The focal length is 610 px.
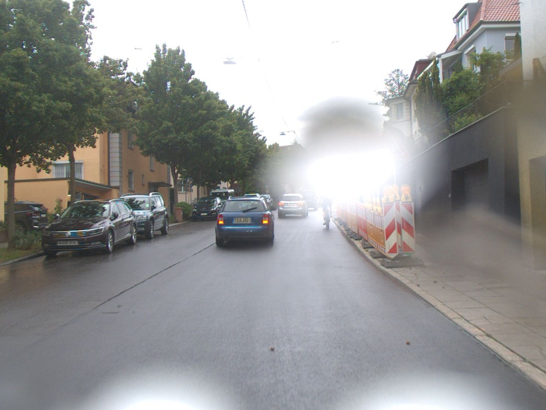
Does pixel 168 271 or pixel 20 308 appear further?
pixel 168 271

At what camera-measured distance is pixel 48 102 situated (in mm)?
16423

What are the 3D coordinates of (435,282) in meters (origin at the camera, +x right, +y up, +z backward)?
(2.71, -1.24, -10.09)

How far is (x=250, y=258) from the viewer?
14445 millimetres

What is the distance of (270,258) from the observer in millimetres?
14414

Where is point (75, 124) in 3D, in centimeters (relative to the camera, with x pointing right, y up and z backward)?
(-687, 266, -2118)

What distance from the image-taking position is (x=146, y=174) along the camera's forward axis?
4494 centimetres

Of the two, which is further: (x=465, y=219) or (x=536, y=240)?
(x=465, y=219)

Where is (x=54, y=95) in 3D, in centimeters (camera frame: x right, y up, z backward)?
(-646, 309, -1801)

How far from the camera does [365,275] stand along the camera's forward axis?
11.5 m

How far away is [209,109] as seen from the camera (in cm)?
3894

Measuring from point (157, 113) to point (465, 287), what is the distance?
31.0 metres

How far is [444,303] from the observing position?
27.2 ft

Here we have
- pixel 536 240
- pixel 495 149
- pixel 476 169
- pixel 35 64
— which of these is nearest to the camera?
pixel 536 240

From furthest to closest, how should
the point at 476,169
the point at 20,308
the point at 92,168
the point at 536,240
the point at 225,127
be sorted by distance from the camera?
the point at 225,127 > the point at 92,168 > the point at 476,169 > the point at 536,240 > the point at 20,308

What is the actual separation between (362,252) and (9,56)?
34.4ft

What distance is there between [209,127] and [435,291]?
30.3 m

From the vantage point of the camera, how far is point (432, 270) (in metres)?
11.6

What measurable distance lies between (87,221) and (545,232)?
11579 mm

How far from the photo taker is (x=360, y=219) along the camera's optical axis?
63.1 ft

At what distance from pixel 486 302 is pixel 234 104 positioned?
47.7 m

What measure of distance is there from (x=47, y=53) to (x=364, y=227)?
10.4 metres

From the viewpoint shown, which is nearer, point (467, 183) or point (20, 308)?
point (20, 308)
